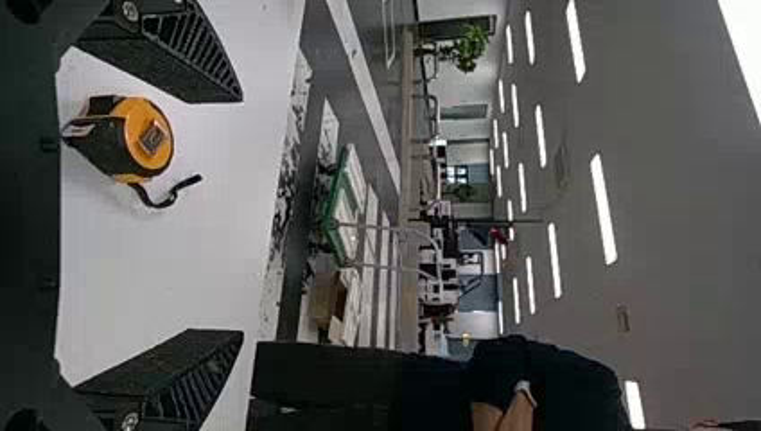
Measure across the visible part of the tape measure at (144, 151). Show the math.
Real size ≈ 13.5 cm
Edge pixels: (88, 105), (187, 186)
Size in pixels = √((187 − 88)² + (186 − 105)²) = 128 px
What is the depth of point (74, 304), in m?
0.325
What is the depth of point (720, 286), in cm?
248.0
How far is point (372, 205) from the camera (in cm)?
490.7
